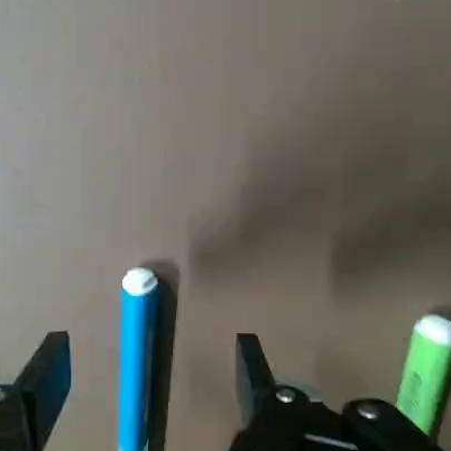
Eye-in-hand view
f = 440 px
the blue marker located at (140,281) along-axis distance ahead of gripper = 3.2 centimetres
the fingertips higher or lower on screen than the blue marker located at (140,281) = Lower
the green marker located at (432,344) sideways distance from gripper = Right 11.5 centimetres
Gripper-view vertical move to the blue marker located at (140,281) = Up
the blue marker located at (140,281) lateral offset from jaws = Left 0.8 centimetres
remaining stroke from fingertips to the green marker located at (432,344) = 2.4 centimetres
